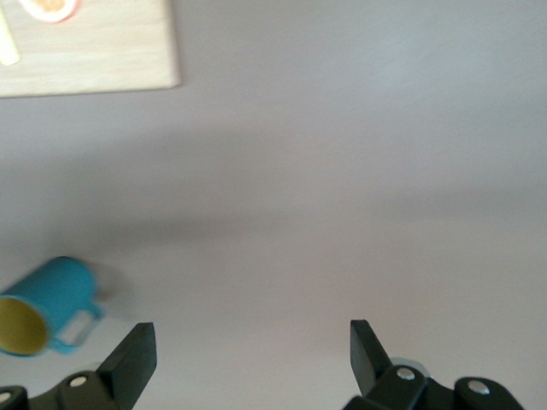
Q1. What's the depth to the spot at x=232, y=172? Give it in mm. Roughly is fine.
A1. 398 mm

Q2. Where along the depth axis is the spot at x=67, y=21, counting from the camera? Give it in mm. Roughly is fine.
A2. 347 mm

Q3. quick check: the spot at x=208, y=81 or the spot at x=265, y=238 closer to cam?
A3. the spot at x=208, y=81

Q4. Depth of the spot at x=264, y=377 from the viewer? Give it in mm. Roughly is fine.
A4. 492 mm

